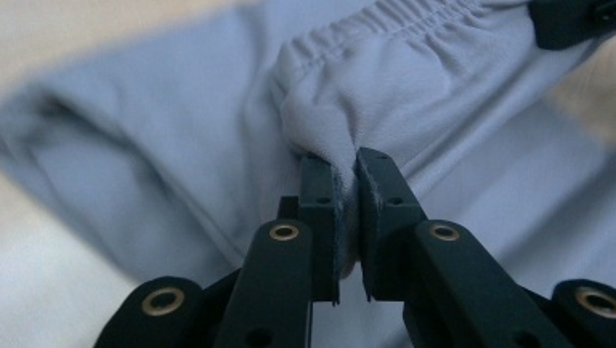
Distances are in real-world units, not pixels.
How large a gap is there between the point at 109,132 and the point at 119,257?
63mm

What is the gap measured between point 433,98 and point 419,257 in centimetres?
7.9

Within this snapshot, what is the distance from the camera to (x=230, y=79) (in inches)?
7.47

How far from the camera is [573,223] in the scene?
0.596 ft

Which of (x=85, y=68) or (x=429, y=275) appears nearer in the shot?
(x=429, y=275)

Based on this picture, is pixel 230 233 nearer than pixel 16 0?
Yes

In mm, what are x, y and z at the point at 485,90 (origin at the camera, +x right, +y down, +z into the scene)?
(71, -33, 138)

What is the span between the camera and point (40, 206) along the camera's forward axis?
14.4 centimetres

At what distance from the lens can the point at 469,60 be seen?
14.1 cm

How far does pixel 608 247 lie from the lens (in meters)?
0.18

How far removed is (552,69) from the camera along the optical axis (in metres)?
0.15

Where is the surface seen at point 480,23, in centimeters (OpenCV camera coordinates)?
(7.6, -6.6, 14.9)

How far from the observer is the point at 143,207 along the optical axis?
147 mm

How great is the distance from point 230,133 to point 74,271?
8.5 centimetres

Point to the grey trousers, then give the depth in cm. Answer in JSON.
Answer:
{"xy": [212, 135], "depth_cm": 16.7}

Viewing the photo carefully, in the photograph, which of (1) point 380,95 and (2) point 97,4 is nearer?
(1) point 380,95

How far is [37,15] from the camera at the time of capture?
20.0 cm

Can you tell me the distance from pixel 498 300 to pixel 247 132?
135 mm

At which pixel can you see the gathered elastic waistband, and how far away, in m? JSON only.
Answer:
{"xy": [419, 15], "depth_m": 0.159}
